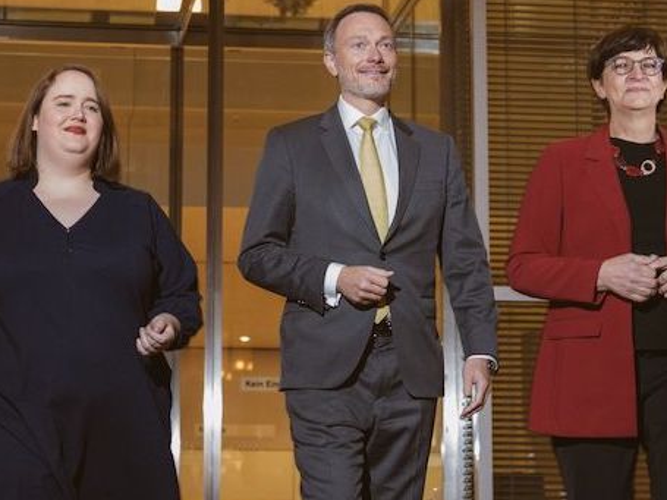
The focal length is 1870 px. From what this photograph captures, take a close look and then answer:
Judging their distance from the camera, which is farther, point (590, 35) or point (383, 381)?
point (590, 35)

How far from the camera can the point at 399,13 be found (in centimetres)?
871

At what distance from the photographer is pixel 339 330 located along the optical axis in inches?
168

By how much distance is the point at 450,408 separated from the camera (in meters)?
8.14

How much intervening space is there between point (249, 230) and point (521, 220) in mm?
671

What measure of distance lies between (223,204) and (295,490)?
131 cm

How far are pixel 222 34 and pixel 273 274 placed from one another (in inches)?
169

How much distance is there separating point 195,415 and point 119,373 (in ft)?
14.4

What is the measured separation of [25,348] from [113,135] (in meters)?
0.55

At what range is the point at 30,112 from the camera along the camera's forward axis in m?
4.27

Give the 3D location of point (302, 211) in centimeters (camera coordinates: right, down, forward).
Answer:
(-7, -9, 444)

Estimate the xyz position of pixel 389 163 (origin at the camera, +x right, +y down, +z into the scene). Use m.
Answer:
(0.13, -0.21, 4.50)

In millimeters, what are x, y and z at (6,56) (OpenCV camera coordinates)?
(-1469, -870, 8410)

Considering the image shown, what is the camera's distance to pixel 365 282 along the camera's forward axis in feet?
13.5

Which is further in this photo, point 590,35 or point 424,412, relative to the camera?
point 590,35

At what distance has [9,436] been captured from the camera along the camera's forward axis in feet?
13.0

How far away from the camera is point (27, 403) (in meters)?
3.98

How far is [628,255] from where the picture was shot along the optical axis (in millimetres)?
4227

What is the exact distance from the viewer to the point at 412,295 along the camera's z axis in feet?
14.2

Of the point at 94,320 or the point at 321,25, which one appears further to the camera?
the point at 321,25

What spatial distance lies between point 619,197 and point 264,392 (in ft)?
14.0
